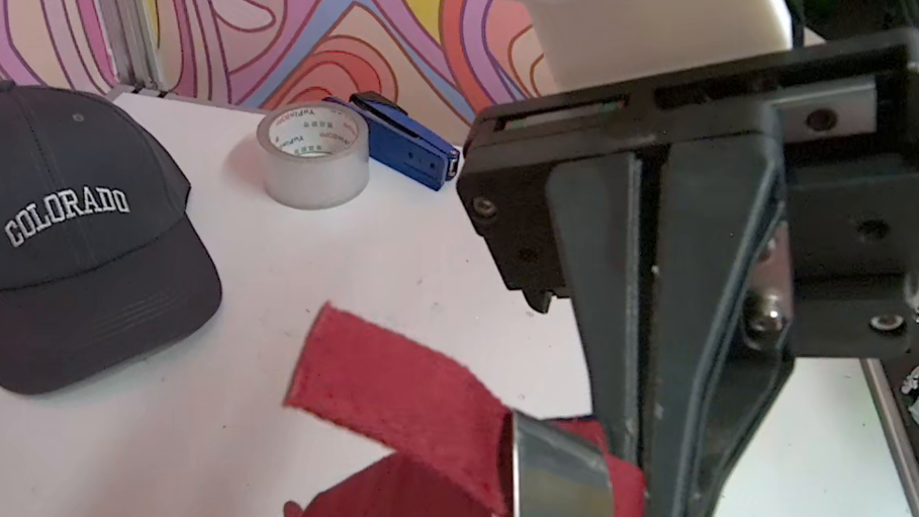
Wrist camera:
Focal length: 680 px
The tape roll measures 0.09 m across.
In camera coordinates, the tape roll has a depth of 0.63 m.
